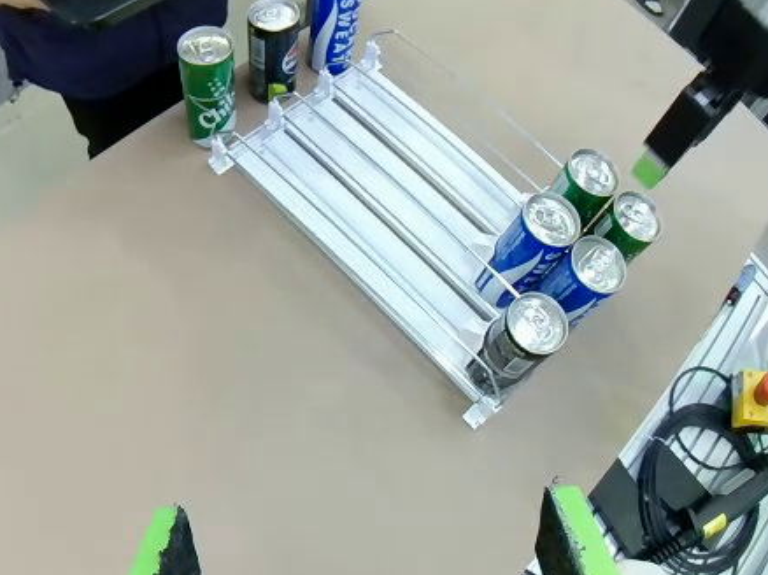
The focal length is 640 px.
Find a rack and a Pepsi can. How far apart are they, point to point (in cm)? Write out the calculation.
Rack: at (402, 172), depth ≈ 66.0 cm
Pepsi can: at (542, 232), depth ≈ 49.1 cm
Gap in the image plane ≈ 12.9 cm
Depth gap = 66.0 − 49.1 = 16.9 cm
Distance = √(gap in the image plane² + depth gap²) = √(12.9² + 16.9²) = 21.3 cm
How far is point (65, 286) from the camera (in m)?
0.59
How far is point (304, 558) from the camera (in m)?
0.52
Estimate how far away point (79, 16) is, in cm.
53.0
